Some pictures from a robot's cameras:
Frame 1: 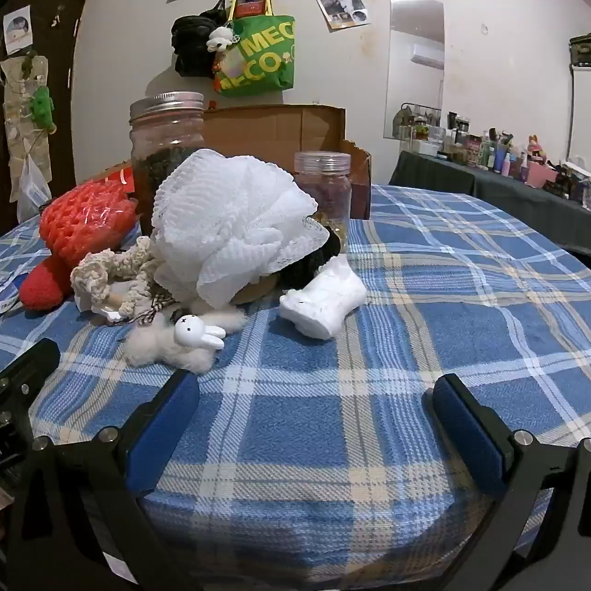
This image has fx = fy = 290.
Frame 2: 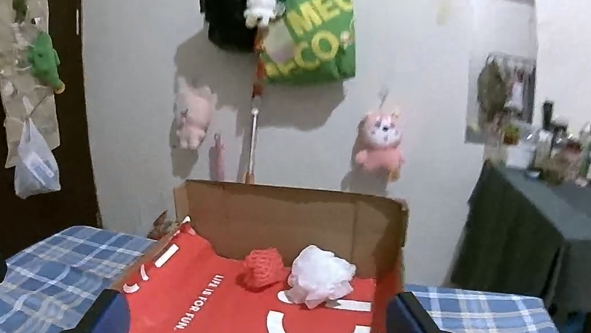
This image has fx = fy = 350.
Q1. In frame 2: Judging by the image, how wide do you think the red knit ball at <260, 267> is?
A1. 0.064 m

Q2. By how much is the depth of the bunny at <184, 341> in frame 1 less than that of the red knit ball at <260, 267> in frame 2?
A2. 0.381 m

